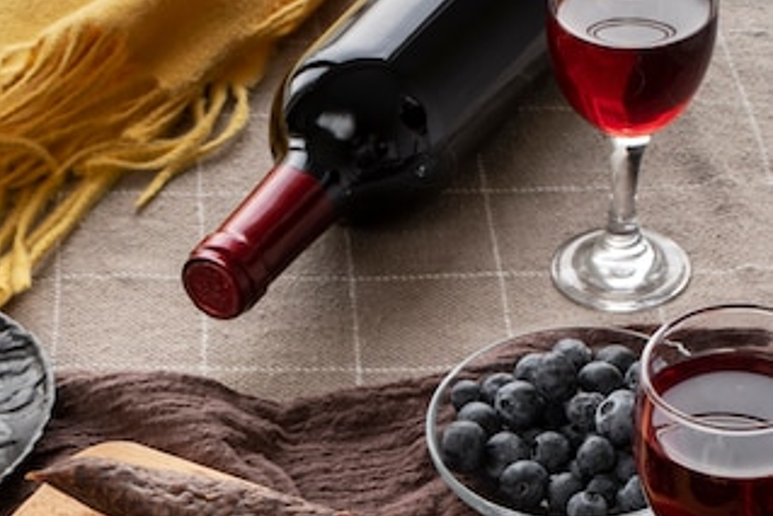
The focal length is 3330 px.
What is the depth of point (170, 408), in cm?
127.4
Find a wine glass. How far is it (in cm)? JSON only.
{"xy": [626, 83], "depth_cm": 123.7}
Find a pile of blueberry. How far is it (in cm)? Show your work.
Position in the image: (551, 432)
Endpoints: (439, 439), (631, 427)
Size in the image = √((631 - 439)² + (439 - 427)²) = 192 px
Actual size ≈ 6.9 cm
Distance from the camera = focal length × actual size / size in the image = 3330 × 6.9 / 192 = 119.7 cm
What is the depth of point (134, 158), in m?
1.426
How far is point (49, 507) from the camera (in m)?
1.229
